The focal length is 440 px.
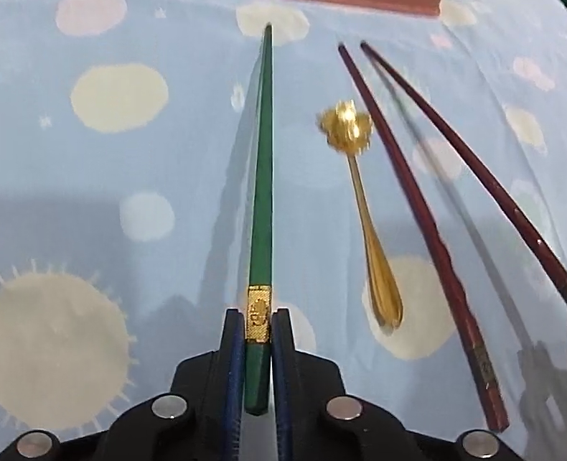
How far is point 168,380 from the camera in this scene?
0.147 m

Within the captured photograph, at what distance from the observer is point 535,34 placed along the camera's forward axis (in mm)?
360

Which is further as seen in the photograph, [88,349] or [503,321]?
[503,321]

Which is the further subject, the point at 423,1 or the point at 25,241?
the point at 423,1

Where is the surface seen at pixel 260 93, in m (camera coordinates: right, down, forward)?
(-0.011, -0.071, 0.223)

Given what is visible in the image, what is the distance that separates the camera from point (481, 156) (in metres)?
0.238

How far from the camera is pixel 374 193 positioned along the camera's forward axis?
0.209 m

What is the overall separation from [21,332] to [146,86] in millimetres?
142

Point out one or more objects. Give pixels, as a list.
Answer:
- long green chopstick (262, 170)

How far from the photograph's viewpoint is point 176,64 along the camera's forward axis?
23.2cm

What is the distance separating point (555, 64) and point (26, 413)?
454 millimetres

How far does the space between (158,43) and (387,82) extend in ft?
0.464

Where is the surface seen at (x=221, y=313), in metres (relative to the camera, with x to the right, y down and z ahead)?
(-0.023, 0.032, 0.164)

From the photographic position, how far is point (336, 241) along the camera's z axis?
0.191m

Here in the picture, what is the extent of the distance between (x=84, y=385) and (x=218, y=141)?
0.416 feet

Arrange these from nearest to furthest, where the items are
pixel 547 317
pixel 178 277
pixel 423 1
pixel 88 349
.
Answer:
pixel 88 349
pixel 178 277
pixel 547 317
pixel 423 1

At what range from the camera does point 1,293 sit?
0.486ft

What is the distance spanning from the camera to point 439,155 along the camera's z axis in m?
0.231
